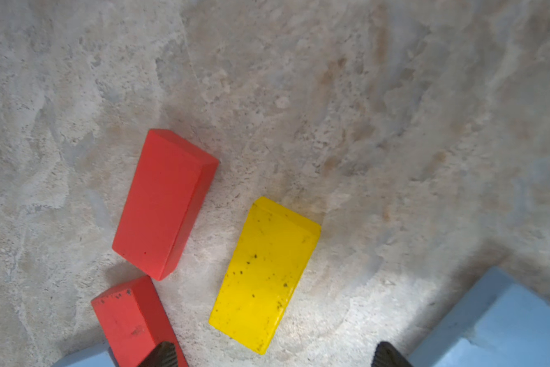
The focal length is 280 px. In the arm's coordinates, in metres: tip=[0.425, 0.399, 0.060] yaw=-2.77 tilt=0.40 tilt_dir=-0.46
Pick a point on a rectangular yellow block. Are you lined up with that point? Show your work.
Rectangular yellow block: at (279, 236)
Spot straight below the gripper: (290, 308)
Gap right in the image ≈ -0.004 m
Gap up in the image ≈ 0.031 m
Image right, in the arm's axes = (cos(yaw), sin(yaw)) = (cos(-2.77), sin(-2.77)) = (-0.932, -0.363)
Image up, in the arm's axes = (-sin(yaw), cos(yaw)) = (0.363, -0.932)
Move = gap right × image right + gap up × image up = -0.004 × (-0.932, -0.363) + 0.031 × (0.363, -0.932) = (0.015, -0.027) m
New position = tip + move = (0.425, 0.399) + (0.015, -0.027) = (0.440, 0.372) m
Length of the move = √(0.015² + (-0.027)²) = 0.031 m
Lined up (within 0.02 m)? 0.031 ≥ 0.02, so no
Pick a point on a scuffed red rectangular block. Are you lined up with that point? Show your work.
Scuffed red rectangular block: at (128, 308)
Spot straight below the gripper: (290, 308)
Gap right in the image ≈ -0.085 m
Gap up in the image ≈ -0.013 m
Image right, in the arm's axes = (cos(yaw), sin(yaw)) = (cos(-2.77), sin(-2.77)) = (-0.932, -0.363)
Image up, in the arm's axes = (-sin(yaw), cos(yaw)) = (0.363, -0.932)
Move = gap right × image right + gap up × image up = -0.085 × (-0.932, -0.363) + (-0.013) × (0.363, -0.932) = (0.075, 0.043) m
New position = tip + move = (0.425, 0.399) + (0.075, 0.043) = (0.500, 0.442) m
Length of the move = √(0.075² + 0.043²) = 0.086 m
Lined up (within 0.02 m)? 0.086 ≥ 0.02, so no
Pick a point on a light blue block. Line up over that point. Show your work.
Light blue block: at (504, 335)
Spot straight below the gripper: (290, 308)
Gap right in the image ≈ 0.079 m
Gap up in the image ≈ 0.002 m
Image right, in the arm's axes = (cos(yaw), sin(yaw)) = (cos(-2.77), sin(-2.77)) = (-0.932, -0.363)
Image up, in the arm's axes = (-sin(yaw), cos(yaw)) = (0.363, -0.932)
Move = gap right × image right + gap up × image up = 0.079 × (-0.932, -0.363) + 0.002 × (0.363, -0.932) = (-0.073, -0.031) m
New position = tip + move = (0.425, 0.399) + (-0.073, -0.031) = (0.352, 0.368) m
Length of the move = √((-0.073)² + (-0.031)²) = 0.079 m
Lined up before the move (within 0.02 m)? 0.079 ≥ 0.02, so no
